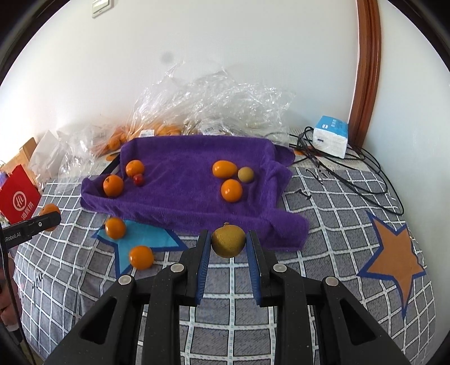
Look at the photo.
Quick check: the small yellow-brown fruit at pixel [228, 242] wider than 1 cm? Yes
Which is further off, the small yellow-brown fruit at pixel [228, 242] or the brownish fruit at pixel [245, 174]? The brownish fruit
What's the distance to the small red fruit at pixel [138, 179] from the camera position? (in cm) Around 28.7 cm
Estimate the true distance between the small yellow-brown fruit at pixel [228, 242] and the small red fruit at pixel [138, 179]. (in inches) Around 9.7 in
